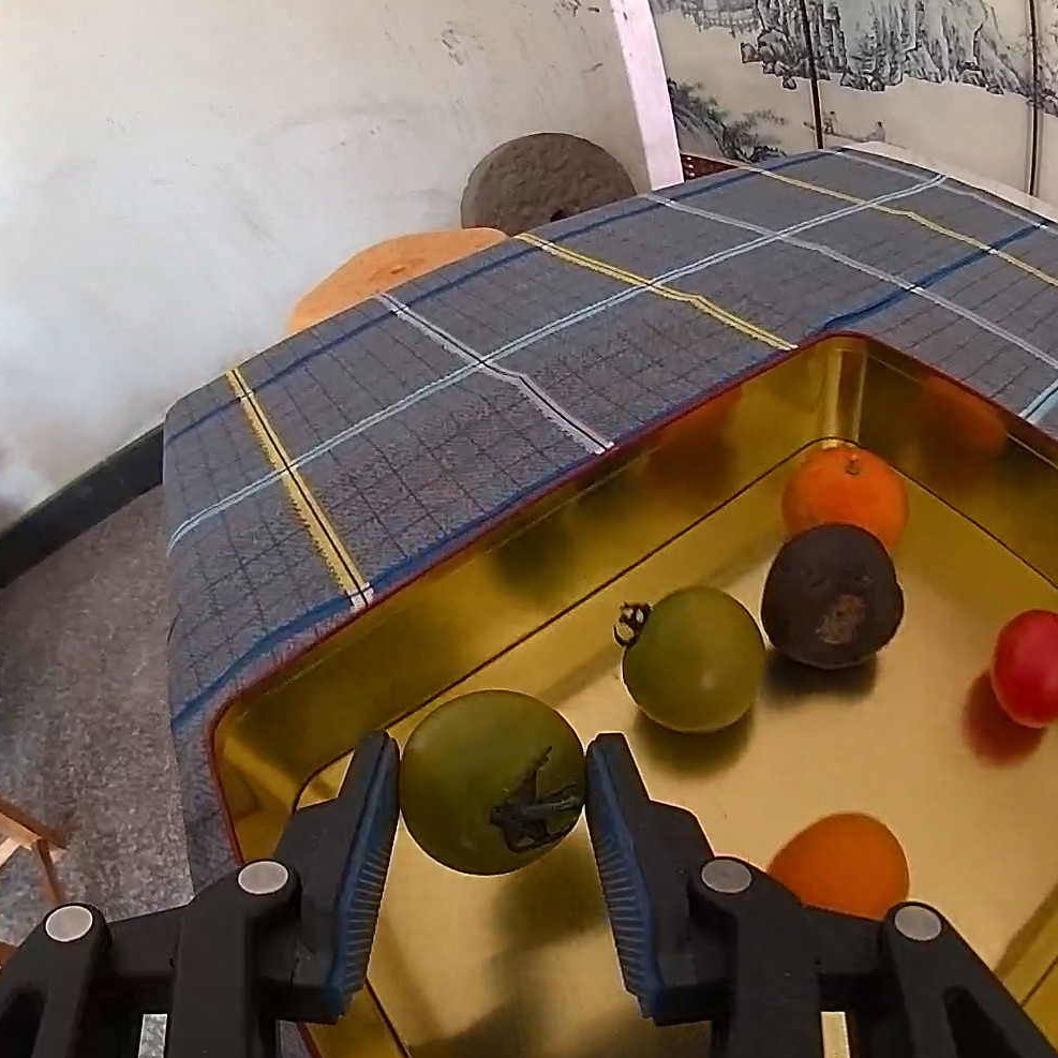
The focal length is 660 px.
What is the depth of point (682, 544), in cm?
20.7
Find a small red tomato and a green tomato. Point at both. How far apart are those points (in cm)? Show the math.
Small red tomato: at (1040, 665), depth ≈ 12.4 cm
Green tomato: at (488, 783), depth ≈ 11.0 cm
Offset across the image ≈ 14.2 cm
Depth offset = 12.4 - 11.0 = 1.4 cm
Distance = √(offset across the image² + depth offset²) = √(14.2² + 1.4²) = 14.3 cm
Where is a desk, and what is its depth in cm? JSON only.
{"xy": [600, 338], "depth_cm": 30.4}
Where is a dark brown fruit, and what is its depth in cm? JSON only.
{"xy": [831, 595], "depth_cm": 15.1}
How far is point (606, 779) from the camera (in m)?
0.099
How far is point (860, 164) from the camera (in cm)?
41.6
